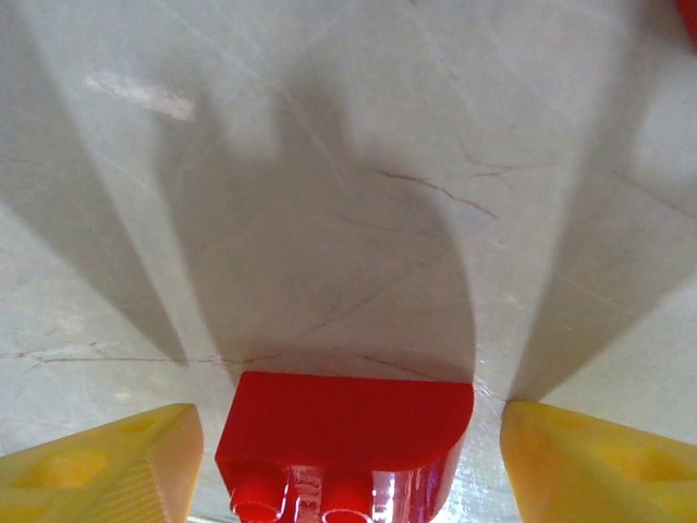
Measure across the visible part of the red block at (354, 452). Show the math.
True span ≈ 4.3 cm
Edges: (219, 445), (456, 458)
Span in pixels = sqrt((456 - 219)^2 + (458 - 445)^2) = 237 px
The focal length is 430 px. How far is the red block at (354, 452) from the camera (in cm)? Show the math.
Depth = focal length * true span / span in pixels = 430 * 4.3 / 237 = 7.8 cm
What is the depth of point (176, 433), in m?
0.081
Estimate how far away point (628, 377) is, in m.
0.081
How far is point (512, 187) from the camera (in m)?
0.059
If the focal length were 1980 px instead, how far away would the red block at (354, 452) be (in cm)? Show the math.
Depth = focal length * true span / span in pixels = 1980 * 4.3 / 237 = 35.9 cm
